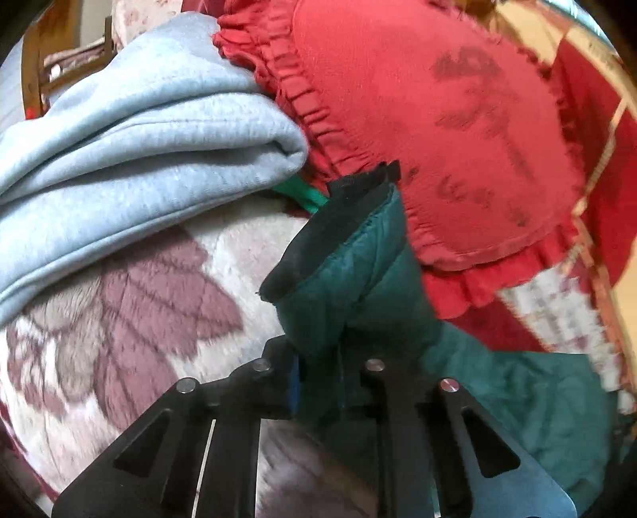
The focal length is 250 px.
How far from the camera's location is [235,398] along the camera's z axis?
0.06 metres

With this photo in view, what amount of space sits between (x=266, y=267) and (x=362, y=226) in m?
0.06

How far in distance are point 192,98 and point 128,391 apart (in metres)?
0.15

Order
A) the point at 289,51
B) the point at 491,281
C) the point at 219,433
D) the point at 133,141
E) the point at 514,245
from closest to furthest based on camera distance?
the point at 219,433 < the point at 133,141 < the point at 289,51 < the point at 514,245 < the point at 491,281

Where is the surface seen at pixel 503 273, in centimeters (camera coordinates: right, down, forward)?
(19.2, 1.2, 19.7)

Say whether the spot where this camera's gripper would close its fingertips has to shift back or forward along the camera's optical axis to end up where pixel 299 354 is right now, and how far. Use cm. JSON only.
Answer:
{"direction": "back", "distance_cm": 4.0}

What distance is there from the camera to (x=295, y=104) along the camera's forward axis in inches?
4.95

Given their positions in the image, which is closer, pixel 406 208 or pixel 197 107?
pixel 197 107

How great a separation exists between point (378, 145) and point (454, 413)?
5.56 inches

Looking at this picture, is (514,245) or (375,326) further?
(514,245)

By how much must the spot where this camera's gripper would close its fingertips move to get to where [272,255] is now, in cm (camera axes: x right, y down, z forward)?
(-2.4, -3.8, 0.7)

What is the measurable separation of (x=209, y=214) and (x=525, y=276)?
0.30 metres

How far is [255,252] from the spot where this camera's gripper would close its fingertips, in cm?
5.1

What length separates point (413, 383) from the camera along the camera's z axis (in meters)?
0.07

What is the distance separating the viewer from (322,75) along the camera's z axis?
0.12 m

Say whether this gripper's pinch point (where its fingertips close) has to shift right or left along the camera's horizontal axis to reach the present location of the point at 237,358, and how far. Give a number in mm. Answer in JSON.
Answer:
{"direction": "left", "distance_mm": 39}

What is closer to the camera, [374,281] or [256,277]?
[374,281]

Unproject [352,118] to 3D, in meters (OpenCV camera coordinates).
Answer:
(0.023, -0.087, 0.131)

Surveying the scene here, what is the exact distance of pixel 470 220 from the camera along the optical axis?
0.15m

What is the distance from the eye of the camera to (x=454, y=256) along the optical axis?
0.17 meters

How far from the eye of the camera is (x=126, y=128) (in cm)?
7.6

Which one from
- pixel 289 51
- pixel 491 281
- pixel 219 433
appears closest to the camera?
pixel 219 433

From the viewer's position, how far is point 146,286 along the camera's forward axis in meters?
0.10

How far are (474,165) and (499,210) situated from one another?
0.139 feet

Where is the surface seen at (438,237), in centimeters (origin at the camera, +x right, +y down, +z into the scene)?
(8.7, -1.7, 15.8)

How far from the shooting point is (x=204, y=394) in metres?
0.07

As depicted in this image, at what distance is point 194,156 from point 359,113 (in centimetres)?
9.8
